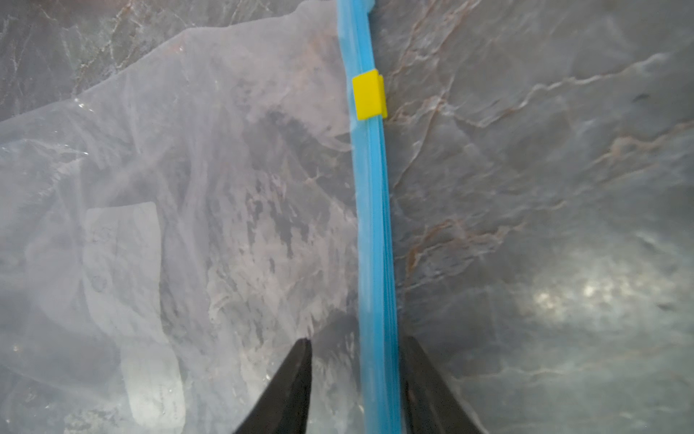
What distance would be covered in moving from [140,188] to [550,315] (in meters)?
0.197

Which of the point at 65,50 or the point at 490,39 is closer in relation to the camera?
the point at 490,39

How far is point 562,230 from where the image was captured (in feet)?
0.251

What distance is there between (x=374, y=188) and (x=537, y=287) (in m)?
0.062

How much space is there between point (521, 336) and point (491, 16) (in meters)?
0.099

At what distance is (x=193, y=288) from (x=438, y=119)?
0.141 m

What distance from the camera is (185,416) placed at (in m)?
0.139

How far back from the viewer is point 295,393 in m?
0.071

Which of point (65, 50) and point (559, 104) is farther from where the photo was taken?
point (65, 50)

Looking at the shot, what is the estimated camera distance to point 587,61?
72 millimetres

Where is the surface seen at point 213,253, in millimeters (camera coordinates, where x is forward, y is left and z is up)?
(124, 70, -19)

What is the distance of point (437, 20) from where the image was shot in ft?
0.274

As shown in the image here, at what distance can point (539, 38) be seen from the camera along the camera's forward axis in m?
0.075

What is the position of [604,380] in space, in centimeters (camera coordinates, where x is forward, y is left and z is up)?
(7.5, -7.9, -4.8)

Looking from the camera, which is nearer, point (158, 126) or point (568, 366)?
point (568, 366)

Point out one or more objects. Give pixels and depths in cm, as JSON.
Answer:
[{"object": "yellow slider", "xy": [369, 94], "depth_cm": 8.6}, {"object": "blue zipper strip", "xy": [372, 225], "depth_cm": 9.2}]

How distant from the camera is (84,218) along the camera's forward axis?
0.505 ft

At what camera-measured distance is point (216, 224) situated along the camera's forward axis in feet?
0.398
